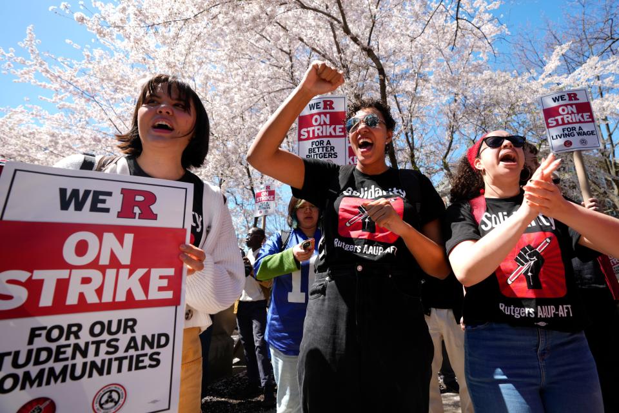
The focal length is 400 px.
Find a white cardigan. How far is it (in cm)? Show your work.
Pixel: (214, 247)
Edges: (124, 158), (237, 297)
Apparent size = √((237 − 124)² + (297 − 158)²) = 179 px
Real size ≈ 53.5 cm
Depth = focal length × real size / apparent size = 400 × 53.5 / 179 = 119.6 cm
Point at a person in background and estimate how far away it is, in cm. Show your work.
Pixel: (255, 324)
Edges: (249, 229), (265, 404)
Apparent size = √((265 − 249)² + (404 − 229)²) = 176 px
Real size ≈ 146.2 cm
Depth = focal length × real size / apparent size = 400 × 146.2 / 176 = 332.3 cm
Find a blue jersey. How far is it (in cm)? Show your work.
Pixel: (287, 295)
Edges: (284, 353), (295, 229)
Apparent size = √((295 − 284)² + (353 − 229)²) = 124 px
Real size ≈ 63.9 cm
Depth = focal length × real size / apparent size = 400 × 63.9 / 124 = 206.1 cm
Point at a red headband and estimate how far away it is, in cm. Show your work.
Pixel: (474, 151)
Edges: (469, 164), (483, 133)
Apparent size = √((483 − 469)² + (164 − 133)²) = 34 px
Real size ≈ 12.5 cm
Depth = focal length × real size / apparent size = 400 × 12.5 / 34 = 147.1 cm
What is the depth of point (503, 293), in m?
1.222
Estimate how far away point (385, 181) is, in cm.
131.5
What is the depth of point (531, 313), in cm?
116.8
